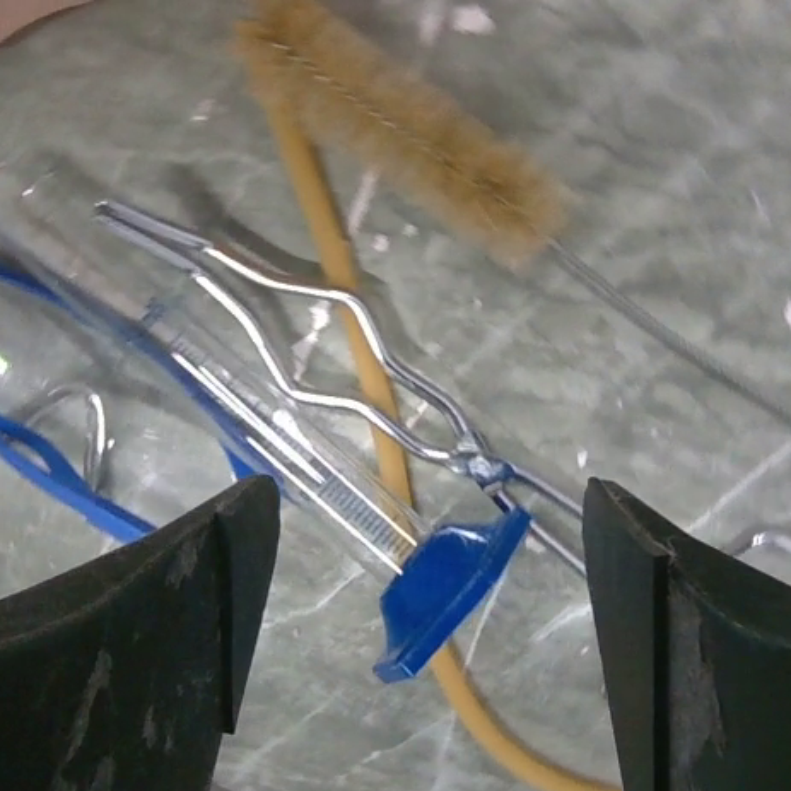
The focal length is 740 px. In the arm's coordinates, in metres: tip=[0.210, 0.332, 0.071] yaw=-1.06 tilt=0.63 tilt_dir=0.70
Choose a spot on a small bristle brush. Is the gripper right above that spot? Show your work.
Small bristle brush: at (371, 111)
Spot straight below the gripper: (470, 416)
Offset right in the image ~ -0.024 m
Offset up in the image ~ 0.081 m
Image right, in the arm's axes = (cos(yaw), sin(yaw)) = (cos(-1.06), sin(-1.06)) = (0.489, -0.872)
Image up, in the arm's axes = (-sin(yaw), cos(yaw)) = (0.872, 0.489)
Move = offset right * image right + offset up * image up = -0.024 * (0.489, -0.872) + 0.081 * (0.872, 0.489) = (0.059, 0.061) m
Target = tip + move = (0.210, 0.332) + (0.059, 0.061) = (0.269, 0.393) m
Length of the move = sqrt(0.059**2 + 0.061**2) = 0.085 m
Lined up (within 0.02 m)? 0.085 >= 0.02, so no
